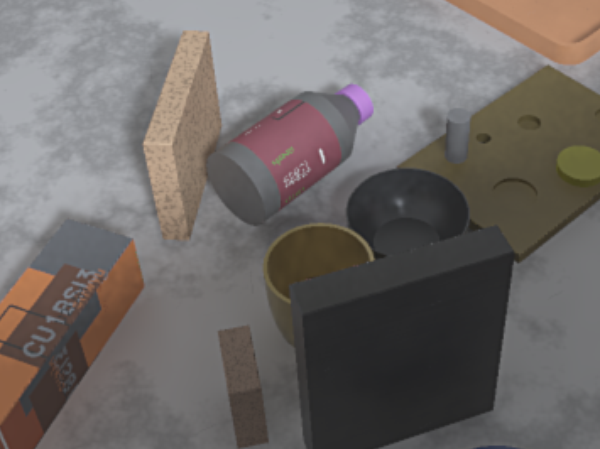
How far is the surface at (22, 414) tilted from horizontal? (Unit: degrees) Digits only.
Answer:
90
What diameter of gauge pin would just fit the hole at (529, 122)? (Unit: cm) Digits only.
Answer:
1.8
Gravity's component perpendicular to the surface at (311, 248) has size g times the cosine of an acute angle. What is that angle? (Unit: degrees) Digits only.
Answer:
87
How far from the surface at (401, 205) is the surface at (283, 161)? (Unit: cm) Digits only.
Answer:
9.2
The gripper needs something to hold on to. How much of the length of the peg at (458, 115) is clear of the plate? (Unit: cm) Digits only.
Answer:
4.0
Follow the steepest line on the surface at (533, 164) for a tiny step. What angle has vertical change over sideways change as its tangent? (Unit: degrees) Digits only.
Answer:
0
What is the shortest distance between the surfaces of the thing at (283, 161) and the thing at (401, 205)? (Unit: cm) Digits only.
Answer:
3.3
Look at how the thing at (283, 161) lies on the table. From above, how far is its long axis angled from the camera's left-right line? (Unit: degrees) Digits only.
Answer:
45
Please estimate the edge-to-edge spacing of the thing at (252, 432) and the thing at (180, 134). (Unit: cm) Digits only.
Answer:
12.5
